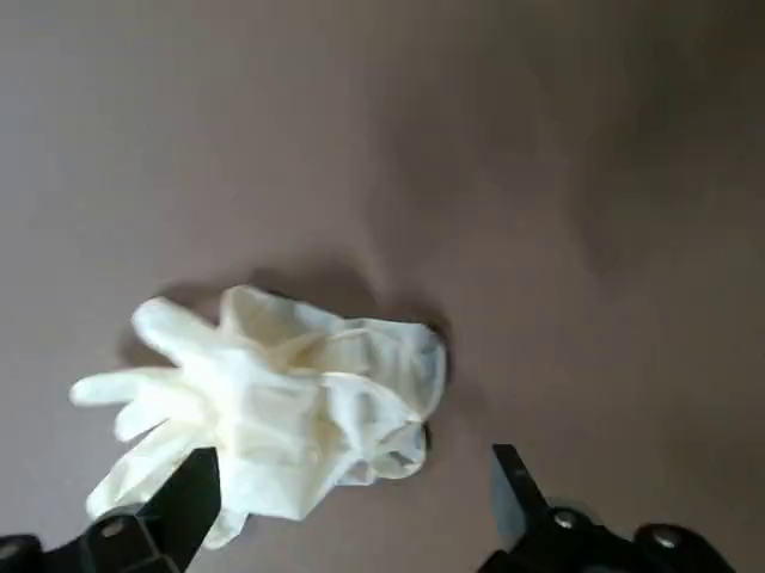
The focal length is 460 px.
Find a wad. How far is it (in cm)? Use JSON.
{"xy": [276, 407], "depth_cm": 19.0}
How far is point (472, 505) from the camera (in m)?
0.239
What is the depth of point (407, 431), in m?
0.205
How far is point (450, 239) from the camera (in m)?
0.212
